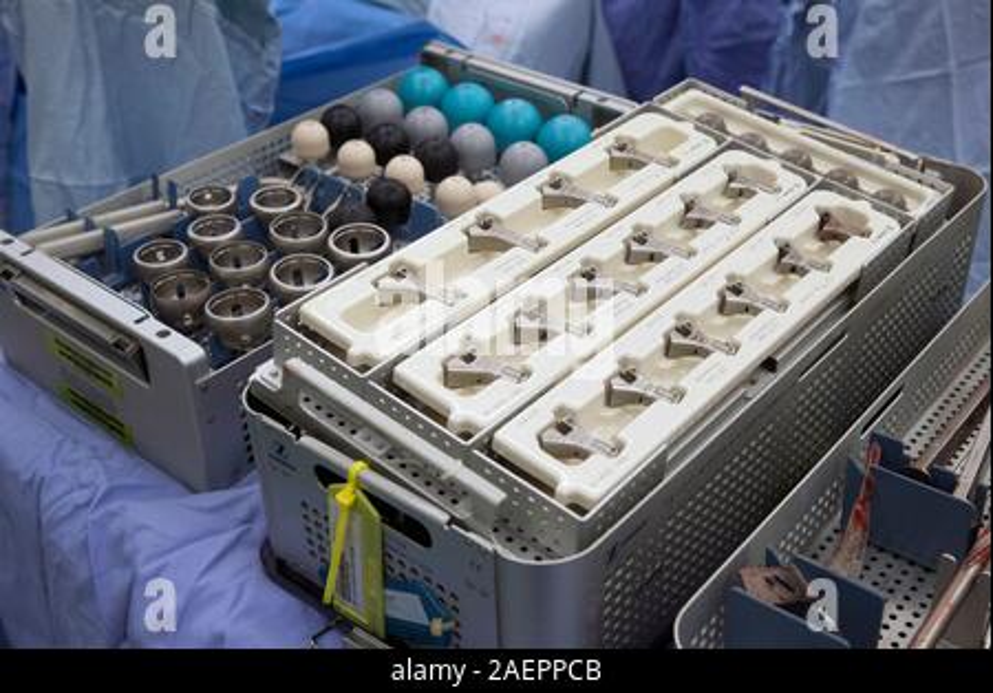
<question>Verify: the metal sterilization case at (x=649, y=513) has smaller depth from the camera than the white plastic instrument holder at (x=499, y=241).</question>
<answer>Yes.</answer>
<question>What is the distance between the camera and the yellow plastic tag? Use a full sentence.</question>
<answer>The camera's distance to the yellow plastic tag comes out to 1047mm.</answer>
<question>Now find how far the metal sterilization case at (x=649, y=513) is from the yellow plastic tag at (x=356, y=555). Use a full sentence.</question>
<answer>A string stretched from the yellow plastic tag at (x=356, y=555) to the metal sterilization case at (x=649, y=513) would measure 183mm.</answer>
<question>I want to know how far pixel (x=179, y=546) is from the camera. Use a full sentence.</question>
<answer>The camera is separated from pixel (x=179, y=546) by 1161mm.</answer>
